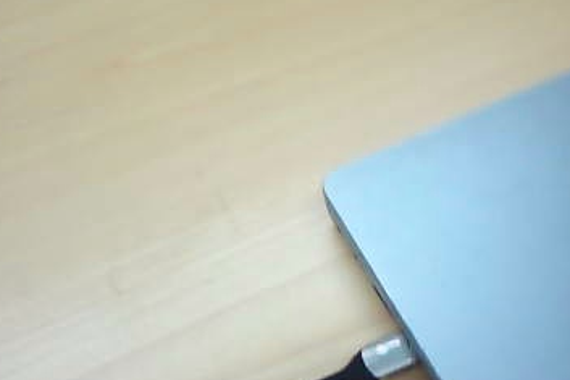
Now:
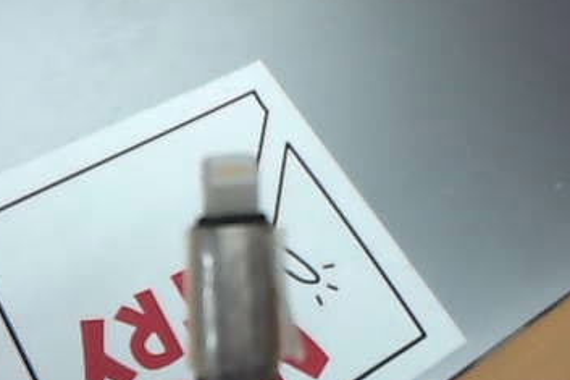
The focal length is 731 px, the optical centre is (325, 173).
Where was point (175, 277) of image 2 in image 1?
out of view
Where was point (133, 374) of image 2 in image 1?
out of view
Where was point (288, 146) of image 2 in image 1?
out of view
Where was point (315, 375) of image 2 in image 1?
out of view
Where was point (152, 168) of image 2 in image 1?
out of view
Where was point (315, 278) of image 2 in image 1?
out of view
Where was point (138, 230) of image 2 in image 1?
out of view
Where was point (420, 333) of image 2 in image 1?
out of view
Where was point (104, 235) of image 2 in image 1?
out of view
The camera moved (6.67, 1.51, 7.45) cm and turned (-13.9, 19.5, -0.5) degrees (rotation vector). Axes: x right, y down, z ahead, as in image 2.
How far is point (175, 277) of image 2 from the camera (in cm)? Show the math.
Same point in image 1: out of view, so can't triangulate
Depth by eye ≈ 16.5 cm
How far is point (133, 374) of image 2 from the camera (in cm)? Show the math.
Same point in image 1: out of view, so can't triangulate
Depth by eye ≈ 15.3 cm
